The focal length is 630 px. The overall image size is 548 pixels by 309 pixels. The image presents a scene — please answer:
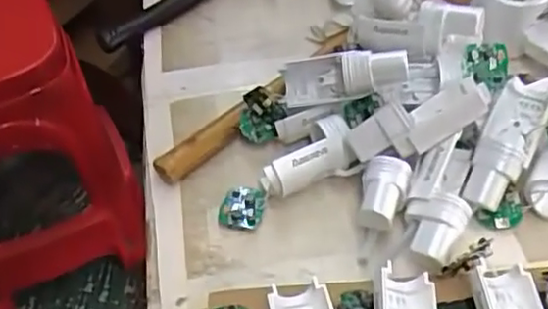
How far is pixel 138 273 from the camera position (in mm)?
1204

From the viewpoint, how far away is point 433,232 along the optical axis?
39.4cm

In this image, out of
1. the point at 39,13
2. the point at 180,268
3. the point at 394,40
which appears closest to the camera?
the point at 180,268

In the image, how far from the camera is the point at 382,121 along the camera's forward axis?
0.422 meters

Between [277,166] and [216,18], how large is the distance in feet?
0.683

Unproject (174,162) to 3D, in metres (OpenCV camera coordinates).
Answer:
(-0.070, 0.005, 0.442)

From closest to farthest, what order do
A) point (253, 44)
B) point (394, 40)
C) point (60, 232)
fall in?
point (394, 40)
point (253, 44)
point (60, 232)

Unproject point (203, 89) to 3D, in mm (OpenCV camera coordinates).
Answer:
(-58, -53, 517)

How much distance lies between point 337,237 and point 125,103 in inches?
38.40

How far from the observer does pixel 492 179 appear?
0.410m

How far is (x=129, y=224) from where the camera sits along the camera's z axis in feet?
3.672

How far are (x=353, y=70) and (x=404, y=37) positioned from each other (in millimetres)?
65

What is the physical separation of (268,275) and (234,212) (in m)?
0.049

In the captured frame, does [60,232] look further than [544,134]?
Yes

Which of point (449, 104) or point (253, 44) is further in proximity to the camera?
point (253, 44)

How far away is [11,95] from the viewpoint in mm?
899

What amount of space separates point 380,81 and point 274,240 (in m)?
0.129

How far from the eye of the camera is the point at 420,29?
468 mm

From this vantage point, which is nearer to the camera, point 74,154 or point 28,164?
point 74,154

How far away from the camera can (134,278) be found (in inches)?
47.58

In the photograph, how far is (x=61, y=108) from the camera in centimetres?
93.5

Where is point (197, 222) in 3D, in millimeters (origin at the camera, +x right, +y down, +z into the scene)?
(-53, 47, 435)

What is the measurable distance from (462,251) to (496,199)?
4.8cm
